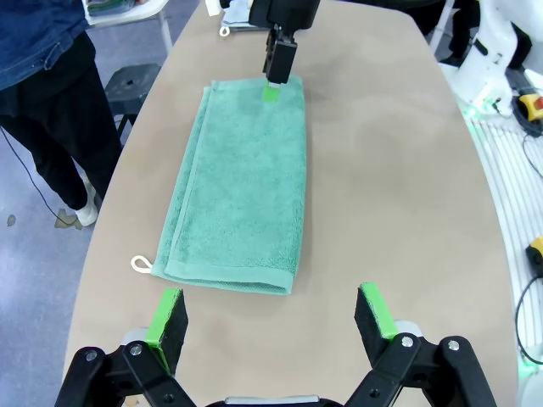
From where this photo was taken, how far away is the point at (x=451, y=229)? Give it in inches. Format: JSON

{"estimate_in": 15.2}

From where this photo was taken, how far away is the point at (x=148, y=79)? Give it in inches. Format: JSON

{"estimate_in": 48.7}

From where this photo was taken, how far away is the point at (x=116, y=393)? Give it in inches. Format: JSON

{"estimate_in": 3.4}

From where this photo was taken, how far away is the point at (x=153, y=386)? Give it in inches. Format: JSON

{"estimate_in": 3.0}

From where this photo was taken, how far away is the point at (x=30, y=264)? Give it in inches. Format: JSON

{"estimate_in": 48.8}

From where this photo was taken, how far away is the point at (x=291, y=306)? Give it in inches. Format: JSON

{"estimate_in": 13.3}

